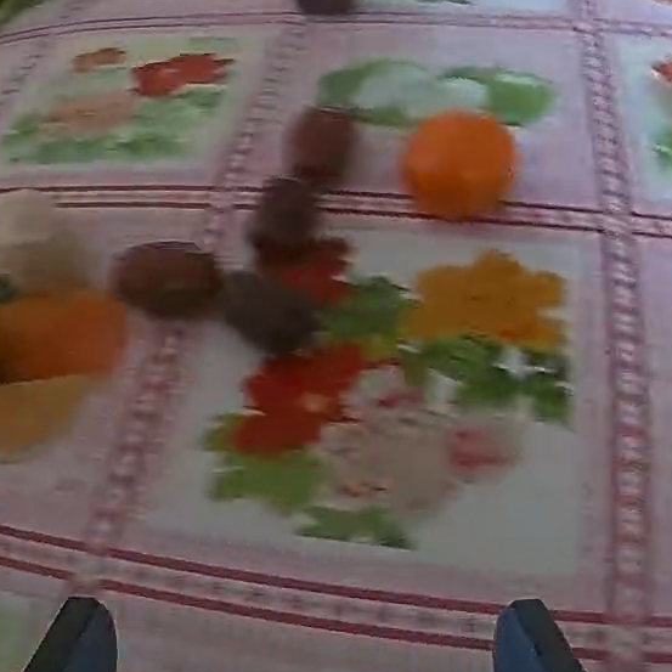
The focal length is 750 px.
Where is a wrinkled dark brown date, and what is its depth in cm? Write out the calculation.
Position in the image: (169, 275)
Opposite edges: (167, 242), (167, 316)
Size in pixels = 316 − 242 = 74 px
Physical size ≈ 2.0 cm
Depth = focal length × physical size / size in pixels = 750 × 2.0 / 74 = 20.3 cm
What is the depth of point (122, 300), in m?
0.201
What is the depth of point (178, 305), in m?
0.198
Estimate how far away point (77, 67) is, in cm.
28.9
